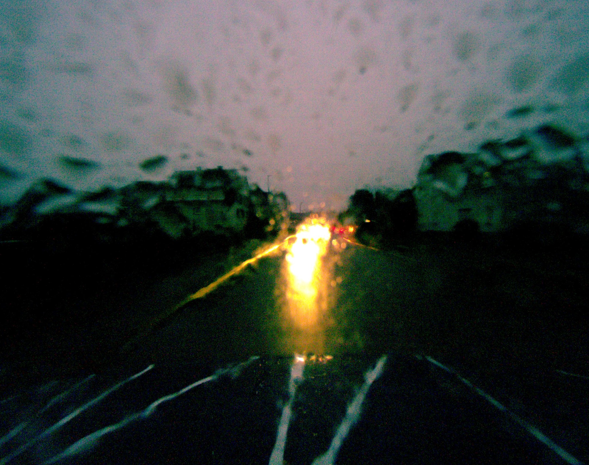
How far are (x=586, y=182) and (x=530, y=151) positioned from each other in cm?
425

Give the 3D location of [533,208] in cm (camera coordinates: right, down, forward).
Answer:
(1663, -166, 1692)

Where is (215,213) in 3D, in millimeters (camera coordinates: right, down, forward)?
(-10333, -2500, 33282)

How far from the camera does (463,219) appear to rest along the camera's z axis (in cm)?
2198

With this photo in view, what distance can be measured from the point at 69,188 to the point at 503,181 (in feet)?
186

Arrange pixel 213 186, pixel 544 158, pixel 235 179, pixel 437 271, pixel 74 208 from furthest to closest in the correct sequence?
pixel 74 208 → pixel 235 179 → pixel 213 186 → pixel 544 158 → pixel 437 271

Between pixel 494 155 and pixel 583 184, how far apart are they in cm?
560

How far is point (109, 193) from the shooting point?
5611 cm

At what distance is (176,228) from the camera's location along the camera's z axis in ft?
94.5

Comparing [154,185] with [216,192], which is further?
[154,185]

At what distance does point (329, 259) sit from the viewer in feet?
41.8

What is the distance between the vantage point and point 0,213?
112 feet

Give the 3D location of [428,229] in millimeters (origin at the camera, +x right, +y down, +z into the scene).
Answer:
(14929, -272, 27421)

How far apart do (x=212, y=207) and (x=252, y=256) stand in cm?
2146

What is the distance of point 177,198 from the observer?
1332 inches

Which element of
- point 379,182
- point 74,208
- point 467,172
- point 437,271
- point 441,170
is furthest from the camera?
point 379,182

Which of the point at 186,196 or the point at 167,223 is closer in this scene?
the point at 167,223

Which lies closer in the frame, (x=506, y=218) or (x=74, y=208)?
(x=506, y=218)

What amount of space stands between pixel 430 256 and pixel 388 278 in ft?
23.2

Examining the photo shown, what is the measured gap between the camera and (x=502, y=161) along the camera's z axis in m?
17.8

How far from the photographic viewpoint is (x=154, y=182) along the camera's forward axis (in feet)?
126

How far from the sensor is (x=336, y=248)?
18959mm

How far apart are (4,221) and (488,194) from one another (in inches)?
2151
